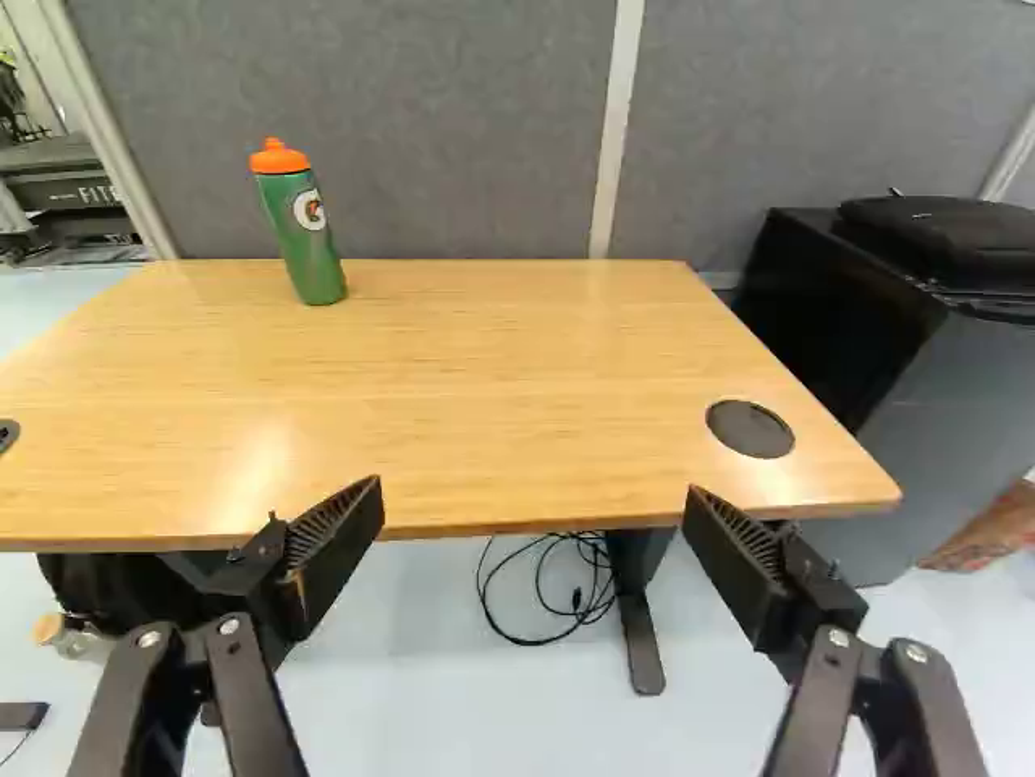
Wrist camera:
Would you mind estimating how wide the green bottle seen at (308,237) is? Give it in centimetres.
=> Maybe 7 centimeters.
How distant is the green bottle seen at (308,237) from the wooden table seen at (485,356)? Give it in centimetres.
=> The distance is about 32 centimeters.
Which is farther from the spot the photo was taken from, the grey partition seen at (437,131) or the wooden table seen at (485,356)?
=> The grey partition is farther.
